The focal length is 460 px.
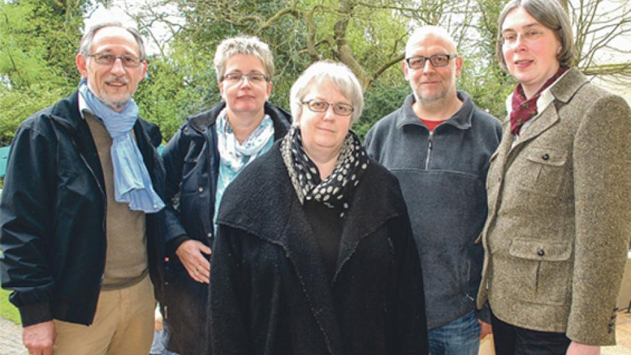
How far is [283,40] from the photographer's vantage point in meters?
9.52

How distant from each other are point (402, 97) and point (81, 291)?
7368 millimetres

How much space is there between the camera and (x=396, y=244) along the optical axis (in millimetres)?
2143

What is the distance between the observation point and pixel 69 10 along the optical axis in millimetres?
10945

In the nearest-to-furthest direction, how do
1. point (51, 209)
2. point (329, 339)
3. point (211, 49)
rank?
point (329, 339) → point (51, 209) → point (211, 49)

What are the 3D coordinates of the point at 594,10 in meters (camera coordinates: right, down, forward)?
(4.47, -2.67, 7.30)

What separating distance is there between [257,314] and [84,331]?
118 cm

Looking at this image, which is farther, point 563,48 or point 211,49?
point 211,49

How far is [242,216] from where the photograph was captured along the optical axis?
6.72ft

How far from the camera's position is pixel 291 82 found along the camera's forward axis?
9.61 meters

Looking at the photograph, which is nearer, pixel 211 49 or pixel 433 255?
pixel 433 255

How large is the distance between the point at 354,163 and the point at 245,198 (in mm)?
538

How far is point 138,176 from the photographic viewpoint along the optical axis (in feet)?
8.64

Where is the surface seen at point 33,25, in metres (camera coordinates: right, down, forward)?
(-10.72, -5.79, 17.36)

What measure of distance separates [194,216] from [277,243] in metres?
0.92

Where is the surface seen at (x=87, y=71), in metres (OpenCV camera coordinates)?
(-1.33, -0.62, 2.67)

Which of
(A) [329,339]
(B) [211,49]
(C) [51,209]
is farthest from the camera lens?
(B) [211,49]

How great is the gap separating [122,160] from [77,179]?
0.28 m

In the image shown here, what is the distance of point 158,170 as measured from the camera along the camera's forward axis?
2926 millimetres

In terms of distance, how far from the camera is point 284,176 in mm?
2115

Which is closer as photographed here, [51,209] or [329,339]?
[329,339]

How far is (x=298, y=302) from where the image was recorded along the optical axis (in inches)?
78.6

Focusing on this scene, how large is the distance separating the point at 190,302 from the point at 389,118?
1.68 m
